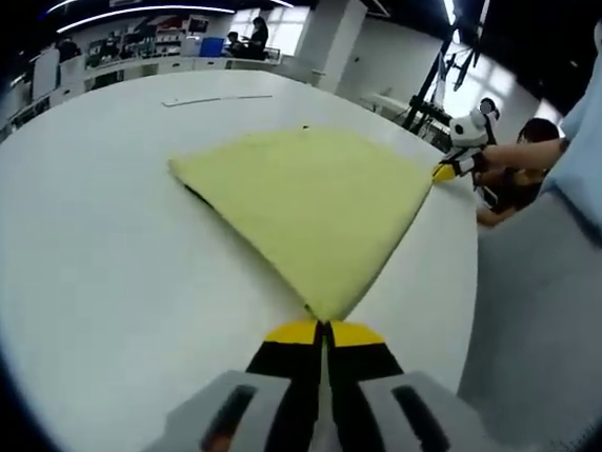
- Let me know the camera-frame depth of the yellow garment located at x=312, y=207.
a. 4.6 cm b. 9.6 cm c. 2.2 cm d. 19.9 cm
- d
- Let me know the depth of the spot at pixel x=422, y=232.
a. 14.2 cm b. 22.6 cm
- b
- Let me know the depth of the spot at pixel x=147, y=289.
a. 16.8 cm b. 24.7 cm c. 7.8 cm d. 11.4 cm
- d
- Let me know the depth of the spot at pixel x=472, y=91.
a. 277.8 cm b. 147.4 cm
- a
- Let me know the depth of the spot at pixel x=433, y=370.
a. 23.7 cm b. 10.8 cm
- b
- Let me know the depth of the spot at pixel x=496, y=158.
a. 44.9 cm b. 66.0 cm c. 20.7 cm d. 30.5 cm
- d
